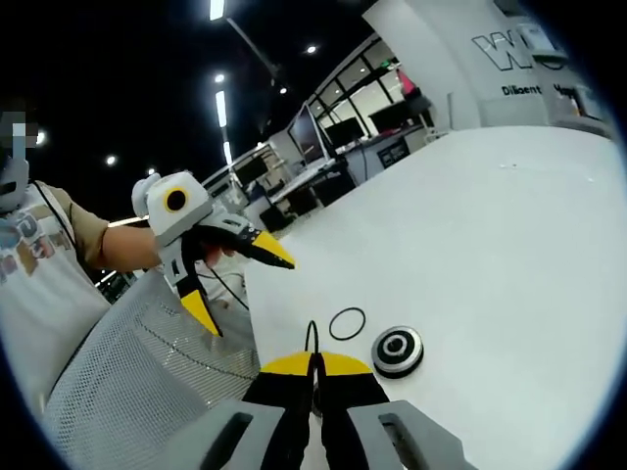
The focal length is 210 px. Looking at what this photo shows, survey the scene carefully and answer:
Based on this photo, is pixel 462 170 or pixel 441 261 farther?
pixel 462 170

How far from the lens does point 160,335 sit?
23.6 cm

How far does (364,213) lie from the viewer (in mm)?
443

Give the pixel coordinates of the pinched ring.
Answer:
(311, 338)

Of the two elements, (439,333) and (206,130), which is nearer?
(439,333)

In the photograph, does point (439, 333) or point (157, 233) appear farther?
point (157, 233)

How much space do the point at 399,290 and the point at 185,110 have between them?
3322 mm

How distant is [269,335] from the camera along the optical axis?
10.34 inches

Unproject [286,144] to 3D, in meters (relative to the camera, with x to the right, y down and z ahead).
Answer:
(-0.667, -2.333, 4.225)

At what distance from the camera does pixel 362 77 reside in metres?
2.658

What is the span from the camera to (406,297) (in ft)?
0.669

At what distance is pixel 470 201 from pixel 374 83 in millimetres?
3675

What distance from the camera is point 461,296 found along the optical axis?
0.530ft

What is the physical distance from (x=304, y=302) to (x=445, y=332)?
19.6cm

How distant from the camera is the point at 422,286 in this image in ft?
0.664

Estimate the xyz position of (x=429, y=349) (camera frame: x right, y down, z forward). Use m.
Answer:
(0.095, 0.085, 0.141)

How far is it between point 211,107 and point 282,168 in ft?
6.440

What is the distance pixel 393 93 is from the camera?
8.200 feet
